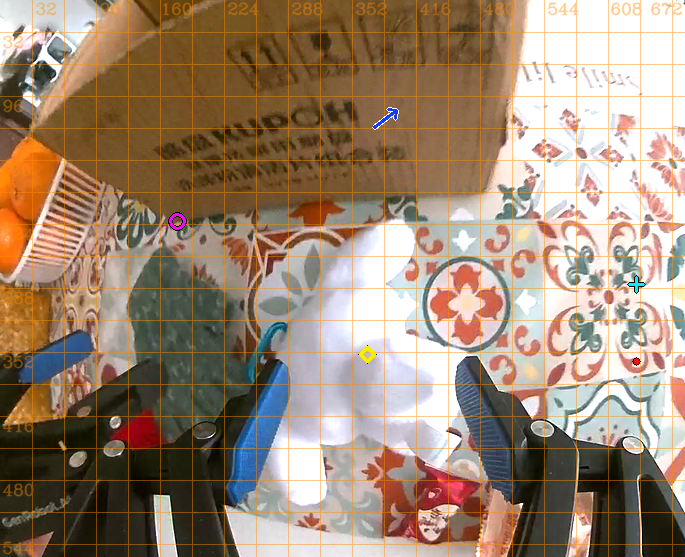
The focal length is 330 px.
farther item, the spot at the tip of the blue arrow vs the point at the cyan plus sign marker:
the point at the cyan plus sign marker
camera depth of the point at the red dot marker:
0.14 m
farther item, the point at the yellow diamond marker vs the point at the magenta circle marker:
the point at the magenta circle marker
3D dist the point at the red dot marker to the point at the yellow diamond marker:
0.17 m
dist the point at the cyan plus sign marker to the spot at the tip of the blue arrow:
0.18 m
